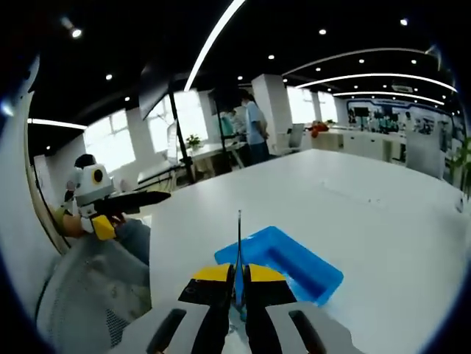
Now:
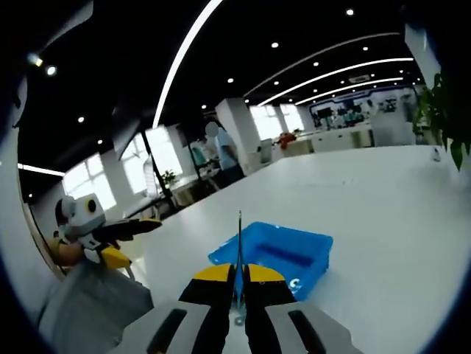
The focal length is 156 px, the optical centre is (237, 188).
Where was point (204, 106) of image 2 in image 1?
[240, 77]
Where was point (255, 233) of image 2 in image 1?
[268, 237]
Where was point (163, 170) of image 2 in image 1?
[188, 134]
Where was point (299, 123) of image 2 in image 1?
[333, 114]
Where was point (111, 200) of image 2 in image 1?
[131, 156]
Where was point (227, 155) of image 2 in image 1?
[256, 130]
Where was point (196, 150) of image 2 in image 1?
[225, 120]
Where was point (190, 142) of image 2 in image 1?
[220, 111]
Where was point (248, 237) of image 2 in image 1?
[259, 241]
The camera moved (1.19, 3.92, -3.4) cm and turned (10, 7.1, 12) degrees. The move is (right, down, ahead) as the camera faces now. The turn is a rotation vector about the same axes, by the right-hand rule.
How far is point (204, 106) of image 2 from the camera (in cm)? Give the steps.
Match in image 1: (240, 77)
Lens distortion: too large to triangulate
Depth ≈ 405.6 cm
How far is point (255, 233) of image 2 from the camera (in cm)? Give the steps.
Match in image 1: (268, 237)
Lens distortion: small
Corrected for the turn = (268, 237) rotated by (-10, -7.1, -12) degrees = (263, 261)
Parallax in y = 261 - 233 = 28 px
Pixels from centre = 261 - 188 = 73 px
Depth = (focal length * move down - pixels from centre * move ahead) / parallax = (156 * 3.92 - 73 * (-3.4)) / 28 = (611.52 - (-248.2)) / 28 = 859.72 / 28 = 30.7 cm
